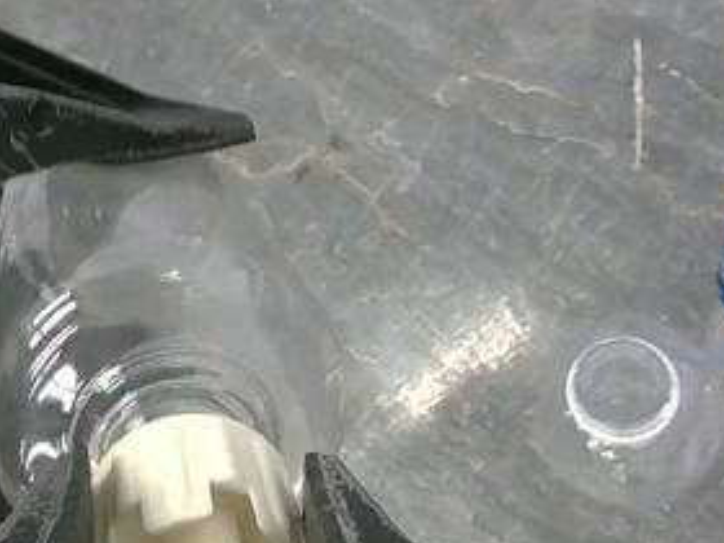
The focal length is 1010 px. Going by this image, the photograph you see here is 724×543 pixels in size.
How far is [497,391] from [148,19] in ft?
1.04

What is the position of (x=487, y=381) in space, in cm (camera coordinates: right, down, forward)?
(6.2, 5.6, 51.9)

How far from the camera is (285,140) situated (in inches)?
22.98

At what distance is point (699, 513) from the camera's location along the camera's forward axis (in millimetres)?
478

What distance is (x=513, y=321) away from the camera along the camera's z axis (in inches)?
20.56

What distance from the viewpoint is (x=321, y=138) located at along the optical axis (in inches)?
22.72

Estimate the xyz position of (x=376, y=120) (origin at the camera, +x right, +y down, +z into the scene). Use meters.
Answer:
(0.006, -0.083, 0.569)

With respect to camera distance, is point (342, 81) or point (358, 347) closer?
point (358, 347)

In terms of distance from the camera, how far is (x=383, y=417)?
0.53 meters

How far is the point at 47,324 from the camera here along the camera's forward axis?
0.17 m

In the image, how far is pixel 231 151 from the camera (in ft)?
1.95

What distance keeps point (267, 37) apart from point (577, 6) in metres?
0.17

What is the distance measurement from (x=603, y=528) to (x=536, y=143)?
19.5 cm

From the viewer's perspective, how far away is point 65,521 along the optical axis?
0.11 meters

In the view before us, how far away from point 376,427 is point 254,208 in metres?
0.14

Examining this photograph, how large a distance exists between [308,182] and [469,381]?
0.14m

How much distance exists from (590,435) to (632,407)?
0.051 ft

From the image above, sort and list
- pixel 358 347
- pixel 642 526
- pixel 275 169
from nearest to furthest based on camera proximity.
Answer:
pixel 642 526 → pixel 358 347 → pixel 275 169

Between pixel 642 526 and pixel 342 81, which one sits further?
pixel 342 81

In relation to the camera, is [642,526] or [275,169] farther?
[275,169]

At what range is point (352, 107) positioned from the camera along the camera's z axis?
1.887 ft

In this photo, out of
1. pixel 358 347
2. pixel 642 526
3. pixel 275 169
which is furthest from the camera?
pixel 275 169

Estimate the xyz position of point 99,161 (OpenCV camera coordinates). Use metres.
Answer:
(-0.061, -0.026, 0.231)
